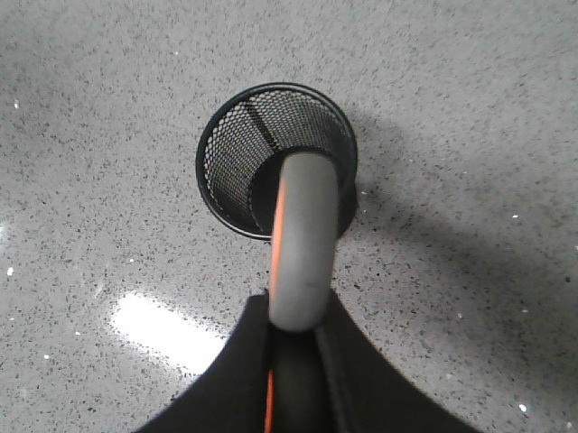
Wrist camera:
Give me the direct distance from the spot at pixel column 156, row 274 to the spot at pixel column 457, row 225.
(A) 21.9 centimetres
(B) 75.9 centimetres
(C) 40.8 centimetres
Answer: A
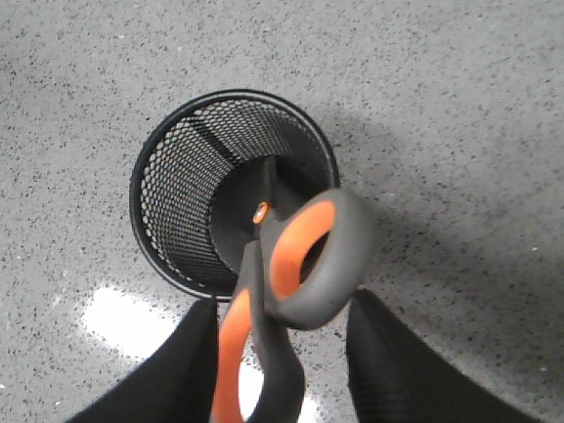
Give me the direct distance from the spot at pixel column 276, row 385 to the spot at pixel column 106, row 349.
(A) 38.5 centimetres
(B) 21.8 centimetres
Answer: B
